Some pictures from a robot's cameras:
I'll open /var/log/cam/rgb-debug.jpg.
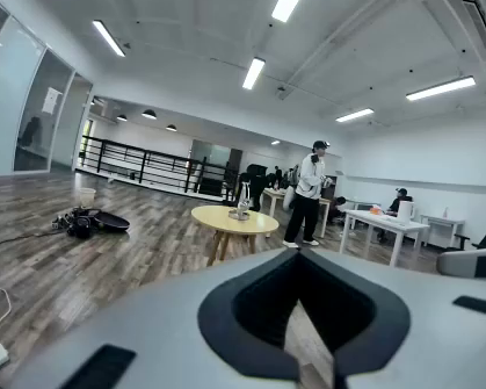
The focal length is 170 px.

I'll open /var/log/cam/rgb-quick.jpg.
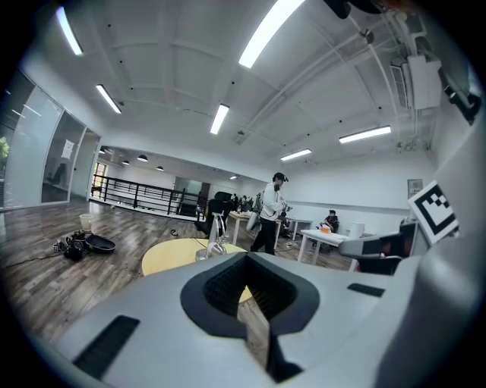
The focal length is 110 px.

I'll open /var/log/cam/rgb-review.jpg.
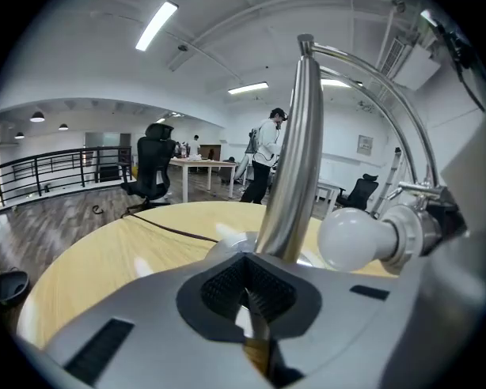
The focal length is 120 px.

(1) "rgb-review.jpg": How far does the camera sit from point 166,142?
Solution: Around 113 cm.
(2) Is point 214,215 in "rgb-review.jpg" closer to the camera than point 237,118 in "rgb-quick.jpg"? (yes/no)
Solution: Yes.
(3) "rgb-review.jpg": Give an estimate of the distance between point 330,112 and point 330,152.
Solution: Around 132 cm.
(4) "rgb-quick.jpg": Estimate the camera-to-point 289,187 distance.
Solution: Around 549 cm.
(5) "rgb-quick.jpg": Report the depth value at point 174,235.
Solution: Around 232 cm.
